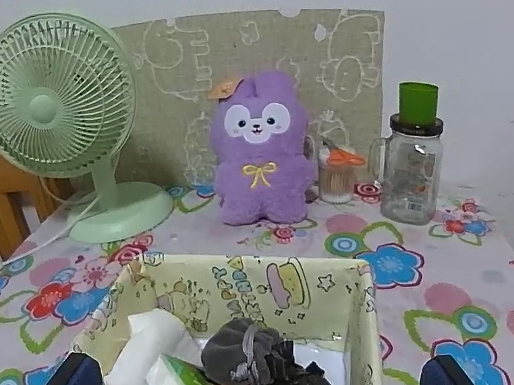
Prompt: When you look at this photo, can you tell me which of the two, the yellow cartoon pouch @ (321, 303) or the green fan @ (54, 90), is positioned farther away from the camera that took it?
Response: green fan

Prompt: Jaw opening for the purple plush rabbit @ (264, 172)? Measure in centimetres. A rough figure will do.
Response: 12

